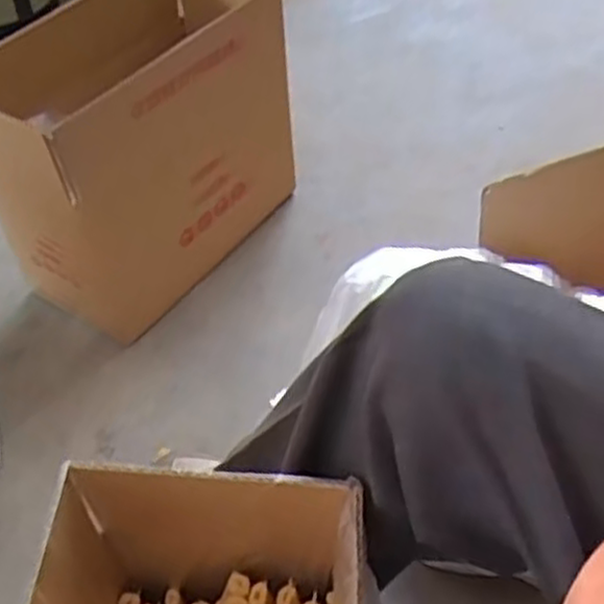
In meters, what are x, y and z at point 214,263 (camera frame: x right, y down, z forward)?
(-0.113, -0.050, 1.045)

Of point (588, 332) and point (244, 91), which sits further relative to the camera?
point (244, 91)

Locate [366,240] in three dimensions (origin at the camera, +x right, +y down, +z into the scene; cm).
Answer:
(9.2, -8.7, 115.6)

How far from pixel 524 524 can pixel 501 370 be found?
0.074 m

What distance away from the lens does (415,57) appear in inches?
57.35

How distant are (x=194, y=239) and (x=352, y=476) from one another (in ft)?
1.845

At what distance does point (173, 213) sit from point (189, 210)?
0.030m

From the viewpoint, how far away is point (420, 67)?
4.706 feet

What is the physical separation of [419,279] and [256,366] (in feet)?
1.837

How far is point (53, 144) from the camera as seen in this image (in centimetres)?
77.0

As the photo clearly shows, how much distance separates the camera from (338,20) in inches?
56.40

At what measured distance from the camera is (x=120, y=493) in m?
0.531

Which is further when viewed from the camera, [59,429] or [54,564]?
[59,429]

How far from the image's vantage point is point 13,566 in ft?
2.681

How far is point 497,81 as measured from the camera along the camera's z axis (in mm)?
1451

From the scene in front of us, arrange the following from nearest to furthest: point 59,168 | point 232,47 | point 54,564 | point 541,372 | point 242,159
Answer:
point 541,372, point 54,564, point 59,168, point 232,47, point 242,159

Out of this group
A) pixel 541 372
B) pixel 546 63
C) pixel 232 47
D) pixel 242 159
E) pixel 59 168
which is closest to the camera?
pixel 541 372

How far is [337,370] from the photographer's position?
46.0cm

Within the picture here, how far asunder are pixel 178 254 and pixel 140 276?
58 millimetres

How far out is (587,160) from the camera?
2.962 feet

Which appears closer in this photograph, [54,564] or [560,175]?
[54,564]

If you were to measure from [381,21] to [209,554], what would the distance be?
1.124 metres

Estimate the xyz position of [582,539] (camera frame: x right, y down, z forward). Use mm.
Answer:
(123, 104, 356)
